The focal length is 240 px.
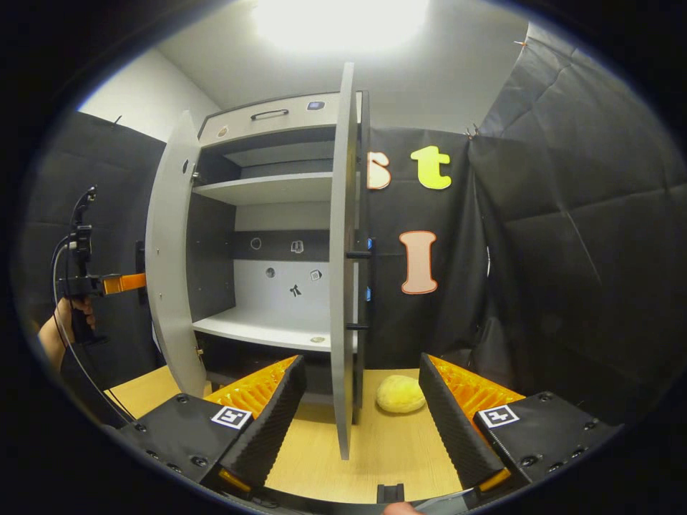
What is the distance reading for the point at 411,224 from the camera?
198 mm

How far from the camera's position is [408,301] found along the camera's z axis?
20.1 cm

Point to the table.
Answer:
(376,450)

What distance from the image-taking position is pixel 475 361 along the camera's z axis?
0.175 meters

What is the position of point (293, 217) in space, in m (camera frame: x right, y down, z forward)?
(-0.033, -0.030, 0.149)

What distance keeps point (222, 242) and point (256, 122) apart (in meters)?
0.089

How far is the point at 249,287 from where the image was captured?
15.6 cm

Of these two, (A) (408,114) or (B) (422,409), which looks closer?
(B) (422,409)

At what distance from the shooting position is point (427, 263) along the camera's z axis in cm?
19.7

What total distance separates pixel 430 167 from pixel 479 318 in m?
0.172

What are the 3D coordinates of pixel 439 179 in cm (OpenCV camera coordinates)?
(8.8, -8.4, 19.1)

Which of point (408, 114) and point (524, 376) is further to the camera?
point (408, 114)

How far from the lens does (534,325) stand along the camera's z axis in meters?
0.112

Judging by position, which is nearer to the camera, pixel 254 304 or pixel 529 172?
pixel 529 172

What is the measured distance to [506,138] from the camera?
109 mm

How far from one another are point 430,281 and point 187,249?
19.1 centimetres

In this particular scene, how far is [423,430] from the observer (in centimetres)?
9.7

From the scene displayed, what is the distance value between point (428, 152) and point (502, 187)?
0.089 m
